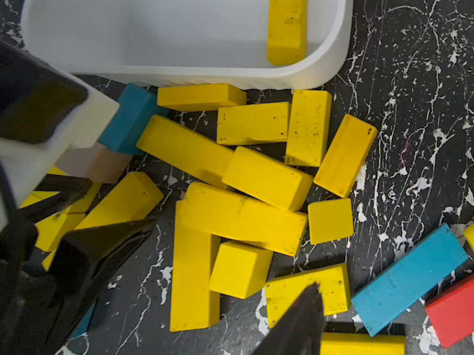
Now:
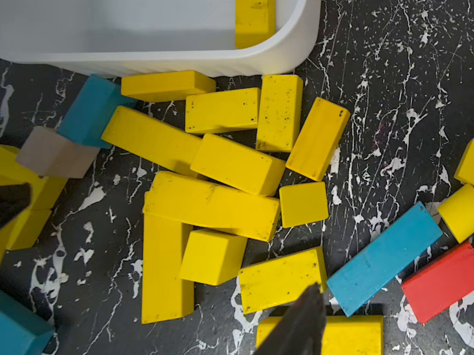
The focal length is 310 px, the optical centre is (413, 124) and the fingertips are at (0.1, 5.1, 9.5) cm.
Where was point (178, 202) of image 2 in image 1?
[209, 213]
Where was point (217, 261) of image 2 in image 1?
[246, 274]
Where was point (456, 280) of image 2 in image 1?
out of view
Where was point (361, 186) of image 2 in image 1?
[387, 204]
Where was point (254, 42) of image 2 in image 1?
[289, 60]
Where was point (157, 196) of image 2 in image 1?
[189, 207]
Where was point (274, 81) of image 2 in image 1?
[305, 97]
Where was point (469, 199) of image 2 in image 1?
out of view
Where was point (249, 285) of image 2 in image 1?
[275, 299]
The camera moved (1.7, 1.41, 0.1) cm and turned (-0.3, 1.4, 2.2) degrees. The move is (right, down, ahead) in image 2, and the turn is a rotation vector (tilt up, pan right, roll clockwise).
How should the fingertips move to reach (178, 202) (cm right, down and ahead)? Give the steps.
Same point in image 1: (209, 213)
Lens distortion: small
Without the rotation = (209, 213) rotated by (0.3, -1.4, -2.2) degrees = (202, 221)
Disparity in x = 202 - 178 = 24 px
Pixels from centre = 202 - 413 = -211 px
Depth = (focal length * move right - pixels from centre * move ahead) / disparity = (310 * 1.7 - (-211) * 0.1) / 24 = (527 - (-21.1)) / 24 = 548.1 / 24 = 22.8 cm
Right of the camera ~ -17.3 cm
Down from the camera ~ 5.3 cm
From the fingertips = (right, down, depth) - fingertips = (-17.3, 5.3, 22.8) - (0.1, 5.1, 9.5) = (-17.4, 0.2, 13.3) cm
If I closed now, would that point be between the fingertips? no
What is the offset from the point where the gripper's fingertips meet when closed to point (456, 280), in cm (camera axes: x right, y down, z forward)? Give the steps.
Same point in image 1: out of view, so can't triangulate
Estimated depth ~ 22.8 cm
Right of the camera ~ 3.2 cm
Down from the camera ~ 10.7 cm
From the fingertips = (right, down, depth) - fingertips = (3.2, 10.7, 22.8) - (0.1, 5.1, 9.5) = (3.1, 5.6, 13.3) cm
If I closed now, would that point be between the fingertips? no
